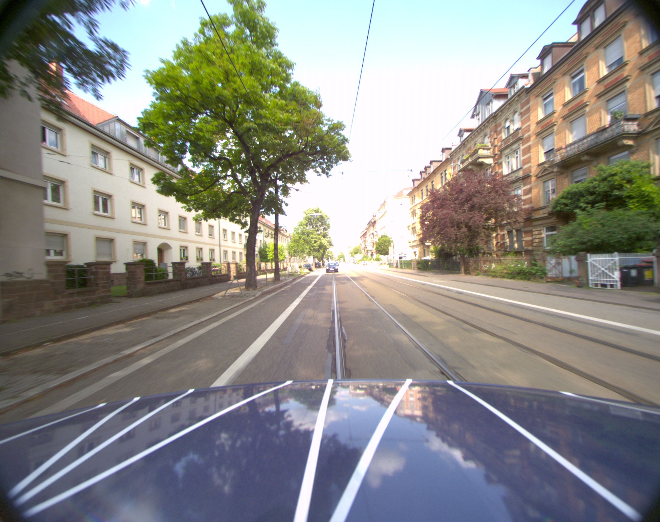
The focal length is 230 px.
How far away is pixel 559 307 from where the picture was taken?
7285 millimetres

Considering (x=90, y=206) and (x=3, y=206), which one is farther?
(x=90, y=206)

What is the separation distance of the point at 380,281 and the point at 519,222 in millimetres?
14628

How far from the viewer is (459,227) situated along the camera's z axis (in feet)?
61.4

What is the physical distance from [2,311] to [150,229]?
14.7m

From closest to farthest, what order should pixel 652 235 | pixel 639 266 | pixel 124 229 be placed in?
pixel 639 266 < pixel 652 235 < pixel 124 229

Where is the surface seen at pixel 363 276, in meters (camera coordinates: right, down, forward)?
(3.27, 1.32, 23.37)

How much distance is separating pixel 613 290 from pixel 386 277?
13.7 metres

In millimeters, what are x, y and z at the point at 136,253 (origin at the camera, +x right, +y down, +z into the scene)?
(-15022, -748, 17872)

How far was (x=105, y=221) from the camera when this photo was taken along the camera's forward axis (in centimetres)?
1532

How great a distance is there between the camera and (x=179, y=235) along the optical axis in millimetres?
22702

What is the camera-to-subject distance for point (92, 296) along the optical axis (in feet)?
28.1

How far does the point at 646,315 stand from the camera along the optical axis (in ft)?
20.1

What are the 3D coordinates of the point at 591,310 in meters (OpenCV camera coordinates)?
(7.61, 1.37, 6.78)

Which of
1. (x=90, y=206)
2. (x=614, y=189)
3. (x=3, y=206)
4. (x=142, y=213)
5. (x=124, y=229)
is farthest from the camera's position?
(x=142, y=213)

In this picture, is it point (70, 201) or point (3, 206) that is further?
point (70, 201)

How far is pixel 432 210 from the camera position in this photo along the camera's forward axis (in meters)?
21.0

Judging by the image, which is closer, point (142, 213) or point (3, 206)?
point (3, 206)

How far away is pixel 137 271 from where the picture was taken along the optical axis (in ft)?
34.7

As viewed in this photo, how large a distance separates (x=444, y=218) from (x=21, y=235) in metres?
21.9

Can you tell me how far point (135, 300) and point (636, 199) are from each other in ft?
81.6

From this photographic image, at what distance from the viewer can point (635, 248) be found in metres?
11.5

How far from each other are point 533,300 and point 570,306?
128 centimetres
